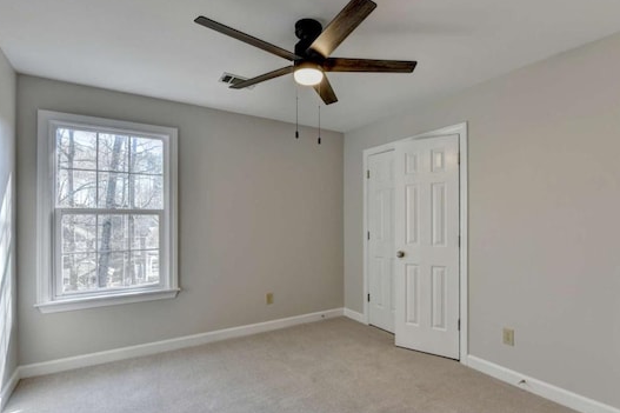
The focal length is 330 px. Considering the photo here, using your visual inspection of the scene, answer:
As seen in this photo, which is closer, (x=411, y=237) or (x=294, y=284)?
(x=411, y=237)

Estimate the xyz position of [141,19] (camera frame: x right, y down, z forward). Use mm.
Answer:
(-1003, -1115, 2055)

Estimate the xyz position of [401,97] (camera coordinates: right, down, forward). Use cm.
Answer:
(89, -105, 320)

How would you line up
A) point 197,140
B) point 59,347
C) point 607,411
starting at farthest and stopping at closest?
point 197,140
point 59,347
point 607,411

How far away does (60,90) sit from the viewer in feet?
9.71

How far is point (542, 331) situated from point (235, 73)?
122 inches

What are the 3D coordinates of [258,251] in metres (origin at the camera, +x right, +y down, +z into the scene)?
(-0.59, 0.52, 3.85)

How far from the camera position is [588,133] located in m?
2.21

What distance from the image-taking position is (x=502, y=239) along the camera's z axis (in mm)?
2681

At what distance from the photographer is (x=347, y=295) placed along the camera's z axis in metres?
4.40

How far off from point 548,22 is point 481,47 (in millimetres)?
391

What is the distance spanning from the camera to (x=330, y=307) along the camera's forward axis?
14.2ft

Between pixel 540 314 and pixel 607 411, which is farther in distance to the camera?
pixel 540 314

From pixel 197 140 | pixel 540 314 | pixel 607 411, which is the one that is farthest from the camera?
pixel 197 140

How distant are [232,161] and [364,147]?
1633 millimetres

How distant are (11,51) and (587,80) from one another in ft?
13.1

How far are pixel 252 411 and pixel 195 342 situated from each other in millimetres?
1449

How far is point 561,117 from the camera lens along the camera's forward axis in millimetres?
2342

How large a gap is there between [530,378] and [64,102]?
4.42 meters

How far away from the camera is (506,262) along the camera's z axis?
2648 millimetres

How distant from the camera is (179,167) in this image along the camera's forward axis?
3.44 metres

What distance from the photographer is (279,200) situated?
401 centimetres
